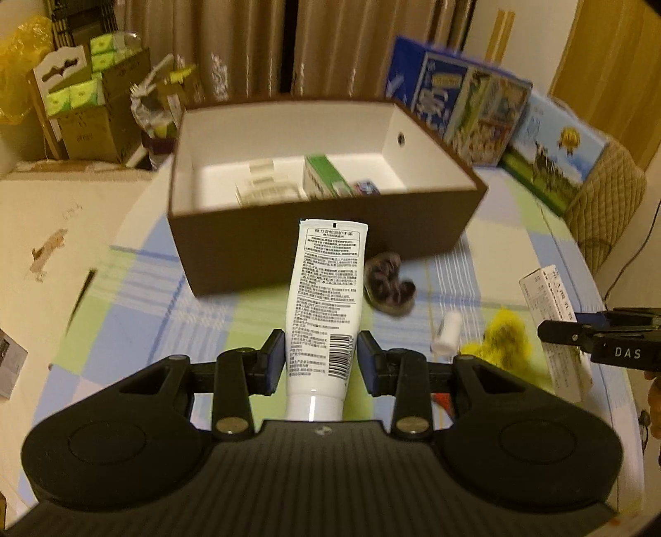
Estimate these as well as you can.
Which one is closer to the lens, the point at (300,387) or the point at (387,10), in this image?
Answer: the point at (300,387)
Camera distance of the point at (552,271)?
Answer: 8.5 inches
How much more distant than the point at (319,279) is the point at (384,285)?
Answer: 5.8 inches
From the camera, how far is the point at (81,224)?
Answer: 27.6 inches
Taking depth into account, what's the distance between the point at (552,271) and the point at (457,95)?
Answer: 14.2 inches
i need the depth for the point at (457,95)
Answer: 17.0 inches
